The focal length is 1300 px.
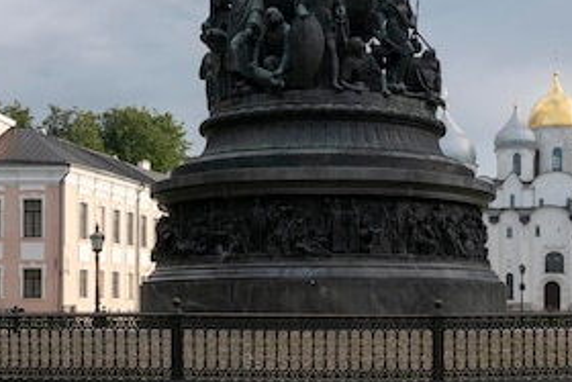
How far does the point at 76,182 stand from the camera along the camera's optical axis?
64174mm

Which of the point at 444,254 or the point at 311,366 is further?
the point at 444,254

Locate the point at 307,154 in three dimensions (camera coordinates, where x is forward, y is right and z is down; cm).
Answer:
(2379, 39, -68)

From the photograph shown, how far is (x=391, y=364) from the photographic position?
709 inches

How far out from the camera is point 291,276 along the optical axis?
22.6 meters

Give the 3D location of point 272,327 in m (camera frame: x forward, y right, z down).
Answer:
(17.12, -0.17, 1.79)

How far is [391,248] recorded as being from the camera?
23.4 metres

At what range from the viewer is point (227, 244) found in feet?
78.3

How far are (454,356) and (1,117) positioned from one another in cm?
5409

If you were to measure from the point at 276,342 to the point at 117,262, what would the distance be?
53.9 meters

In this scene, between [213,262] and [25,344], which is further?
[213,262]

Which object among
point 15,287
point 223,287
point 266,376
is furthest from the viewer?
point 15,287

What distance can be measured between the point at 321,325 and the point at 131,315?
2575 millimetres

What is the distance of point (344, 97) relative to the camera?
25620 mm

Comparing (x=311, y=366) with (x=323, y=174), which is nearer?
(x=311, y=366)

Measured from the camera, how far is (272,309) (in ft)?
73.7

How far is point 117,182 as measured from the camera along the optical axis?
6977cm

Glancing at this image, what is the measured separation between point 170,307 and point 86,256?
142 ft

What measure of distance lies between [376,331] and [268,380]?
1778mm

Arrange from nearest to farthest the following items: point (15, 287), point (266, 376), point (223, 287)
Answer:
1. point (266, 376)
2. point (223, 287)
3. point (15, 287)

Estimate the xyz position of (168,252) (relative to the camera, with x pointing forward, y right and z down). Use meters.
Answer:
(25.15, -2.26, 1.17)

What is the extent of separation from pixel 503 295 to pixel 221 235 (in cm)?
558

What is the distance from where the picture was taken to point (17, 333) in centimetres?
1772
